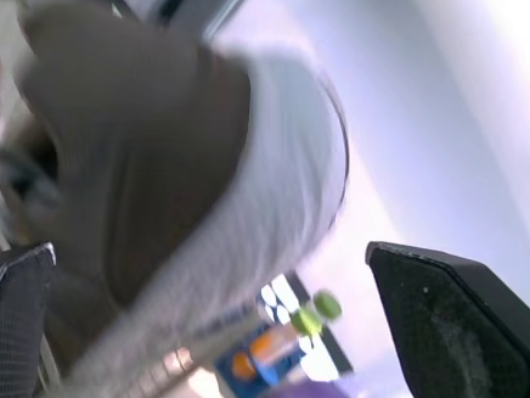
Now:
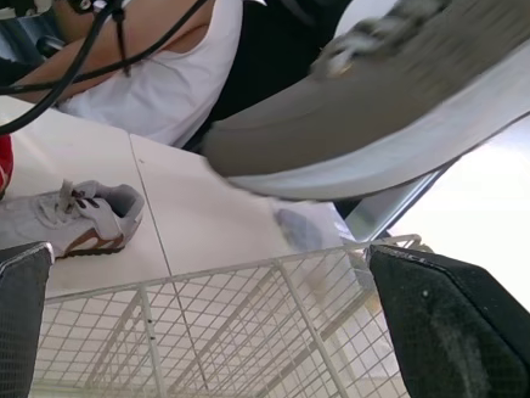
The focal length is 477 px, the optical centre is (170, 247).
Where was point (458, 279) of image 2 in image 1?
on the gripper
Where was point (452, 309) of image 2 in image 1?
on the gripper
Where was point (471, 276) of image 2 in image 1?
on the gripper
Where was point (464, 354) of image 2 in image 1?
on the gripper
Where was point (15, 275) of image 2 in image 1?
on the gripper
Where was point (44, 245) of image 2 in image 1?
on the gripper
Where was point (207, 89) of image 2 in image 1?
out of view
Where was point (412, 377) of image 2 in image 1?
on the gripper
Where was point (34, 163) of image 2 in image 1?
out of view
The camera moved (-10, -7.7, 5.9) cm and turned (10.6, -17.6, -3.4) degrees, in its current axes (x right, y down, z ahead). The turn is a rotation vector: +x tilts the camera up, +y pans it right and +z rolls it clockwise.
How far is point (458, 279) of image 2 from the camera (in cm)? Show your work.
Match in image 1: it moves with the camera, so can't triangulate
Estimated depth ~ 7.1 cm
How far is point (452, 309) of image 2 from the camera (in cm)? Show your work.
Match in image 1: it moves with the camera, so can't triangulate
Estimated depth ~ 7.0 cm
